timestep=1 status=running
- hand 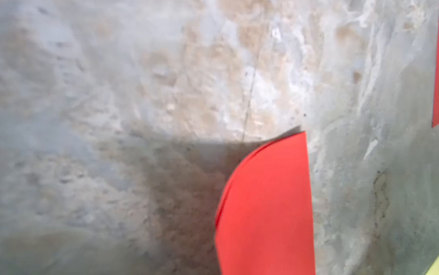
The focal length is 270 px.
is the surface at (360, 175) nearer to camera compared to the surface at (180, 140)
no
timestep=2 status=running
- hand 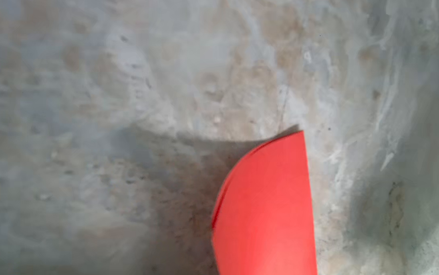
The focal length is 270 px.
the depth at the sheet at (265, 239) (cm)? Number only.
9.2
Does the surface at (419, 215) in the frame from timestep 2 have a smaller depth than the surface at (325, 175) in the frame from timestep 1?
no
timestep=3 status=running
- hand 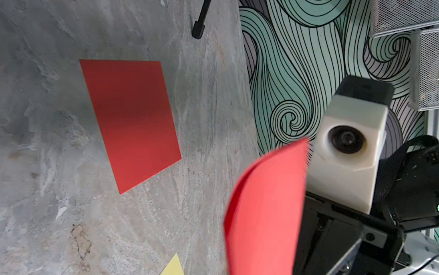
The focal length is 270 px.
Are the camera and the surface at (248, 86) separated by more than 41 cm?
yes
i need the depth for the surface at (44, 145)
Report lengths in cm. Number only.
22.3
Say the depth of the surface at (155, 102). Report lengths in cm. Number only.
35.0
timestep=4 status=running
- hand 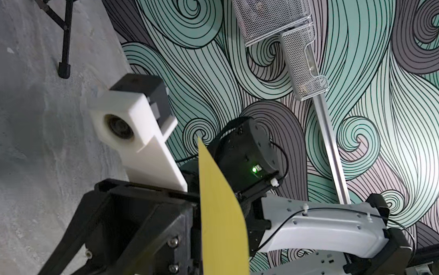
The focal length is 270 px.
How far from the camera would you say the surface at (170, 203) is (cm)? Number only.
21.3
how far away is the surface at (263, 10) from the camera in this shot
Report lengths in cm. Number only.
61.2
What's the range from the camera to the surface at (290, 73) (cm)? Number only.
62.9
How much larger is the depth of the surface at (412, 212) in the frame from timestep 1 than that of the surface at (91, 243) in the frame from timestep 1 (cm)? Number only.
8.7
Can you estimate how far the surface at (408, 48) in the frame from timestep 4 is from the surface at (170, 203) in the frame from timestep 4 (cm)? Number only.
71.3
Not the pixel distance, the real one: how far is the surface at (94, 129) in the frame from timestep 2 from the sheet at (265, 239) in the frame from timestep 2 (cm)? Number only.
6.3
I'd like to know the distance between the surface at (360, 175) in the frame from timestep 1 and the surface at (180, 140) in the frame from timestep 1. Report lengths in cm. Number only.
9.0
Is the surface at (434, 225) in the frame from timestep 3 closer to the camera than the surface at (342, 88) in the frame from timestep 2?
no
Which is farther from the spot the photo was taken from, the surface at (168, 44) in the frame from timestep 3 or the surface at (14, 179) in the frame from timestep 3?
surface at (168, 44) in the frame from timestep 3
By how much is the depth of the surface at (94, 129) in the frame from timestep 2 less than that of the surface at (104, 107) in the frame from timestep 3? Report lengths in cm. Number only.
21.4
